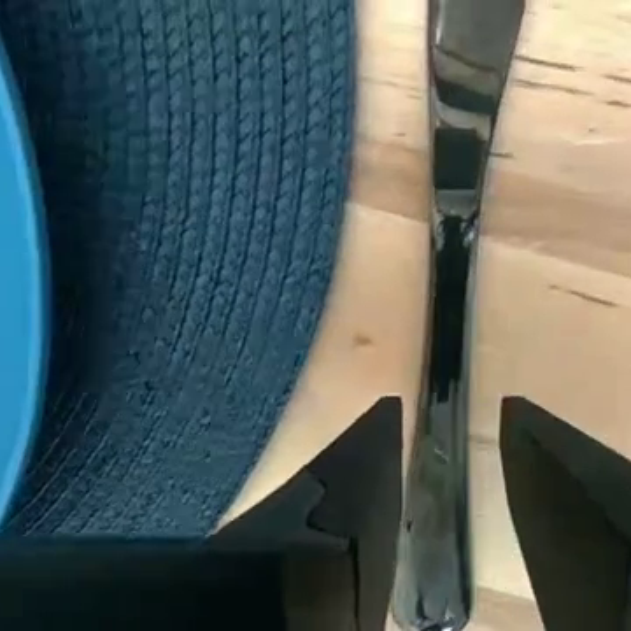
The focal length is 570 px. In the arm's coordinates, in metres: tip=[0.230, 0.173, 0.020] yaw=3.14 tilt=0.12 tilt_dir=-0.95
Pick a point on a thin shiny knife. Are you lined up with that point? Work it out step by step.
Thin shiny knife: pixel (433, 553)
Spot straight below the gripper: (445, 368)
Error right in the image ≈ -0.002 m
Error up in the image ≈ -0.050 m
Image right, in the arm's axes = (cos(yaw), sin(yaw)) = (cos(3.14), sin(3.14)) = (-1.000, 0.002)
Image up, in the arm's axes = (-sin(yaw), cos(yaw)) = (-0.002, -1.000)
Move = error right · image right + error up · image up = -0.002 · (-1.000, 0.002) + (-0.050) · (-0.002, -1.000) = (0.002, 0.050) m
Goal = tip + move = (0.230, 0.173) + (0.002, 0.050) = (0.232, 0.223) m
Length of the move = √(0.002² + 0.050²) = 0.050 m
Lined up (within 0.02 m)? 0.050 ≥ 0.02, so no
